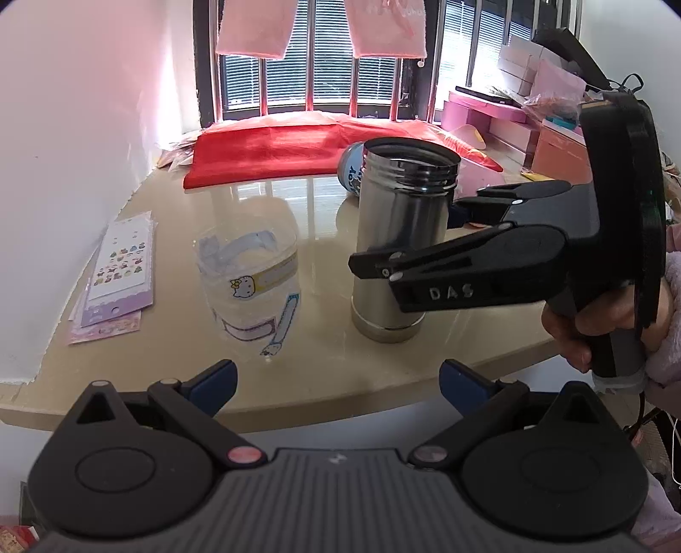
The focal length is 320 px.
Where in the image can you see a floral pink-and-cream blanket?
Not visible.
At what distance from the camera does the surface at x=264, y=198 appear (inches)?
17.8 inches.
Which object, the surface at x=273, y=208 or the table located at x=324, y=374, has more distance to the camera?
The surface at x=273, y=208.
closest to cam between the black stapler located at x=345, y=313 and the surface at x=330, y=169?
No black stapler in this image.
